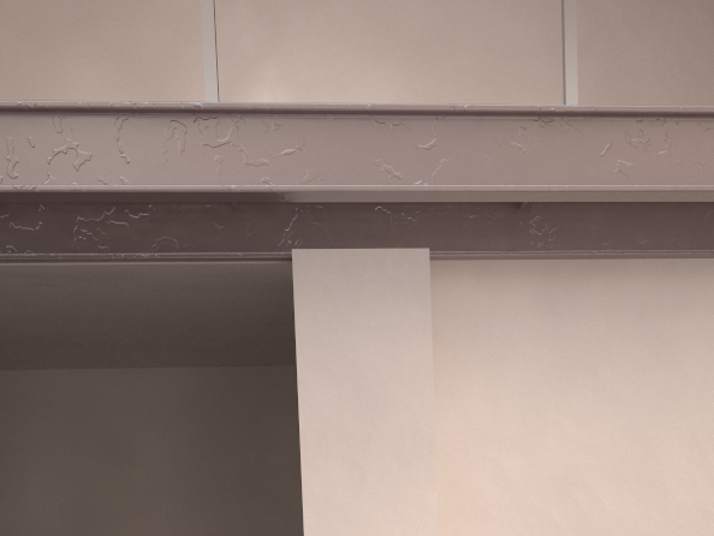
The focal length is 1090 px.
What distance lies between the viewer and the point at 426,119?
9.39 ft

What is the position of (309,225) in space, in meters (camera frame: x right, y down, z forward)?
(-0.14, -0.12, 3.51)

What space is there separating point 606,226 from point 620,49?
90.5 inches

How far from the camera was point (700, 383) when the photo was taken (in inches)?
137

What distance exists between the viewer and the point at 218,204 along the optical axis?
3.52 m

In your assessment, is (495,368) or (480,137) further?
(495,368)

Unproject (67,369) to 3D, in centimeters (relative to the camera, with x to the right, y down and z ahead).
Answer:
(-148, 52, 582)

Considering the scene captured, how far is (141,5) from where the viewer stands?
558cm

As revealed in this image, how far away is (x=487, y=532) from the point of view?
11.0ft

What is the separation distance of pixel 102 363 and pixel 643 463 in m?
3.10

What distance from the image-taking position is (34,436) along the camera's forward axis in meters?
5.74

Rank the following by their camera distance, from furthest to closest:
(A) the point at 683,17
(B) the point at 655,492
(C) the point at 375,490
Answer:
(A) the point at 683,17, (B) the point at 655,492, (C) the point at 375,490

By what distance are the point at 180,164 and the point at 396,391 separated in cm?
89

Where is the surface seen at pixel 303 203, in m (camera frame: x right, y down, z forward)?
(-0.16, -0.18, 3.53)

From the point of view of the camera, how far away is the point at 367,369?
3258 millimetres

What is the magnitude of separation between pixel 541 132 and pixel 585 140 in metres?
0.11

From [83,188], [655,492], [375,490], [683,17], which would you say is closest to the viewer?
[83,188]

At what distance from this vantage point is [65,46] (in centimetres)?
553

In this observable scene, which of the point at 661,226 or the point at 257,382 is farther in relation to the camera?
the point at 257,382

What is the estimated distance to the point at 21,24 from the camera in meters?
5.54

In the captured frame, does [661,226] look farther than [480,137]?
Yes

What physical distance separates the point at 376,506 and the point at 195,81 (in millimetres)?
2875

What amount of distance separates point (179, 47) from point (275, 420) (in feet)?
5.80
